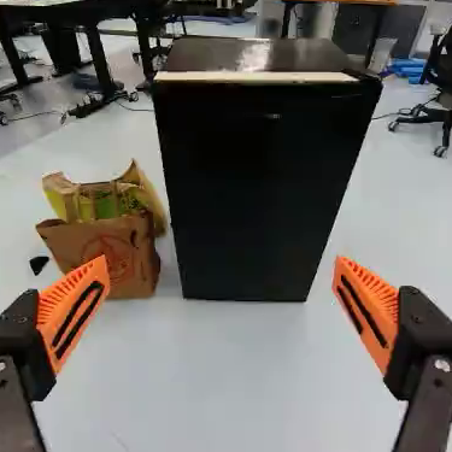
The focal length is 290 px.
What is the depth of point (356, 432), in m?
0.752
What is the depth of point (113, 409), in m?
0.798
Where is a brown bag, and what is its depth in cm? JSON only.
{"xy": [138, 276], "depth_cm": 102.7}
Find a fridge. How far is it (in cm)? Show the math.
Position in the image: (266, 183)
Endpoints: (163, 167), (352, 171)
Size in the image = √((352 − 163)² + (171 − 167)²) = 189 px
Real size ≈ 44.6 cm
Depth = focal length × real size ÷ size in the image = 290 × 44.6 ÷ 189 = 68.4 cm
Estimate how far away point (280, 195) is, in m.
0.726
